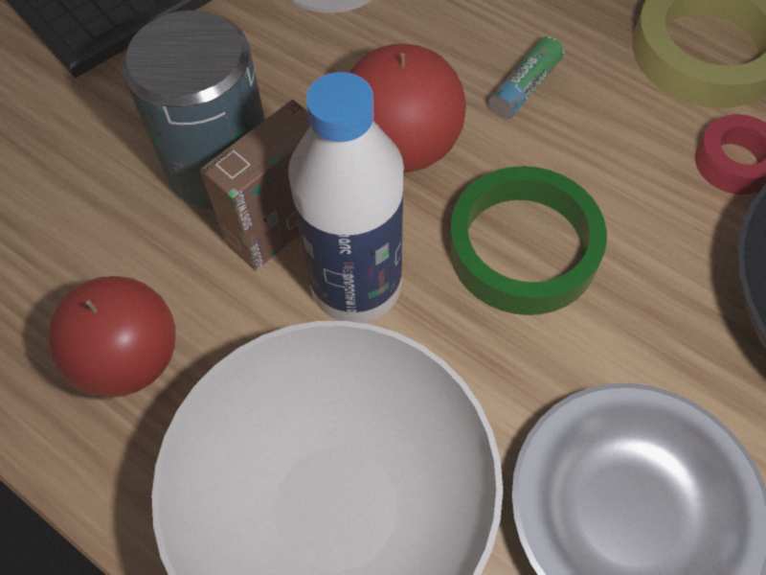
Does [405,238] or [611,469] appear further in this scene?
[405,238]

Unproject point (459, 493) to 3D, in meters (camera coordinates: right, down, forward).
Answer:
(0.040, 0.108, 0.419)

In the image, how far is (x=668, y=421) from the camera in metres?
0.45

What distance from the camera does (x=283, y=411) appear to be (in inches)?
17.73

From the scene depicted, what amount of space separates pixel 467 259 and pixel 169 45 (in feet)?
0.70

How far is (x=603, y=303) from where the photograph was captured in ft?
1.64

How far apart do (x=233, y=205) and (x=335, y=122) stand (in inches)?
4.73

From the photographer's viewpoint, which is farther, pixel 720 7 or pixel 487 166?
pixel 720 7

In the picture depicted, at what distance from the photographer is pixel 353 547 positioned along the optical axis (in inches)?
16.81

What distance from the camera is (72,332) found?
42.6 centimetres

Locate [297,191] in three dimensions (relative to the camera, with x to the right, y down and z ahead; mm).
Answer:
(-42, -48, 394)

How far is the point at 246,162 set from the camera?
0.45m

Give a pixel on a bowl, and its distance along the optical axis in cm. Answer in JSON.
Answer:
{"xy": [638, 489], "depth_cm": 44.0}

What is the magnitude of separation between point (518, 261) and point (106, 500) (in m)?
0.29

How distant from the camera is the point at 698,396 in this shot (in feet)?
1.54

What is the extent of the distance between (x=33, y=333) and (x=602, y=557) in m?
0.36

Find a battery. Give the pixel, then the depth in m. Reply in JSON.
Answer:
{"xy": [526, 78], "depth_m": 0.561}

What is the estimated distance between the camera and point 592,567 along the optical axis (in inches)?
16.54

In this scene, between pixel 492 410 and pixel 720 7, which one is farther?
pixel 720 7
